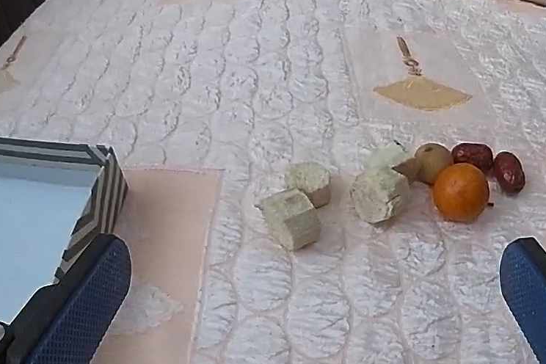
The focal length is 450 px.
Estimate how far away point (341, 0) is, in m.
0.466
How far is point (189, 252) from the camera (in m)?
0.231
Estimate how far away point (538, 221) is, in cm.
24.6
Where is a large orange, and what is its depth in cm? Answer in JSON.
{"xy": [460, 188], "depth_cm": 23.5}
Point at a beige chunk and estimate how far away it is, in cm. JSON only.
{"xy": [293, 221], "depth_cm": 21.8}
